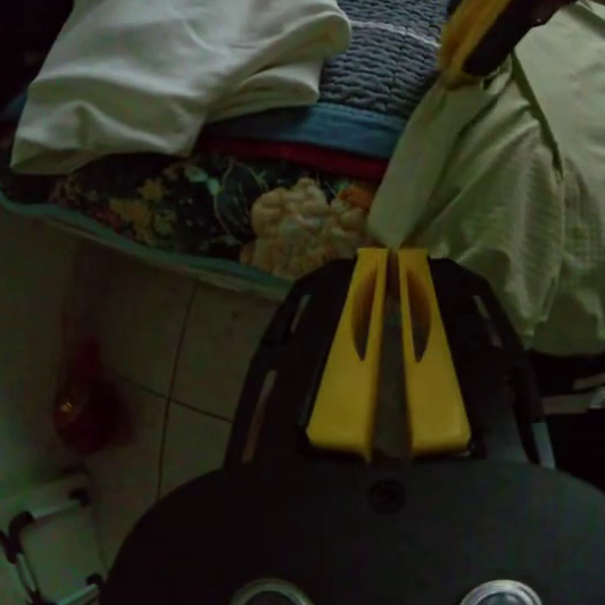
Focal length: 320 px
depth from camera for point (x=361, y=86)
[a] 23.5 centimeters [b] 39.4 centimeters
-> a
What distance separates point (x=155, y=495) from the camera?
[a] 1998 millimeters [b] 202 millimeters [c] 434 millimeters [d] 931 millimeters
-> d
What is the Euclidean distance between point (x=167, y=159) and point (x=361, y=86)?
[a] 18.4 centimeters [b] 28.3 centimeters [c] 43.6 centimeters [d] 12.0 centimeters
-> a
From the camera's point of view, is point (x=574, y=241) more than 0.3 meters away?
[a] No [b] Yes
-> a
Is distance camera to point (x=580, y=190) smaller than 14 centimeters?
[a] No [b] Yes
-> a
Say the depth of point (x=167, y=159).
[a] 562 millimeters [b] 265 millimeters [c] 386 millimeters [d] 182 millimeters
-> b
